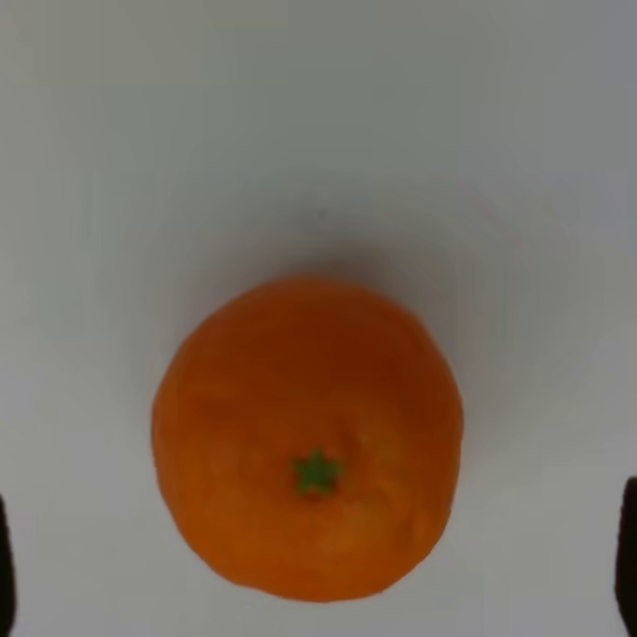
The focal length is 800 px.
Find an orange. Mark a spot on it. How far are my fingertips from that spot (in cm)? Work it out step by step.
Where the fingertips would meet: pixel (316, 529), depth ~ 12.0 cm
Orange: pixel (307, 410), depth ~ 16.5 cm
Forward = object depth - fingertip depth = 16.5 - 12.0 = 4.5 cm
Right of the fingertips ~ 0.0 cm
Down from the fingertips ~ -1.3 cm
Straight-line distance = sqrt(forward**2 + right**2 + down**2) = sqrt(4.5**2 + 0.0**2 + (-1.3)**2) = 4.7 cm
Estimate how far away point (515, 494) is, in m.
0.230
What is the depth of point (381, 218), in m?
0.214
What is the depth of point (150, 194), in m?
0.210
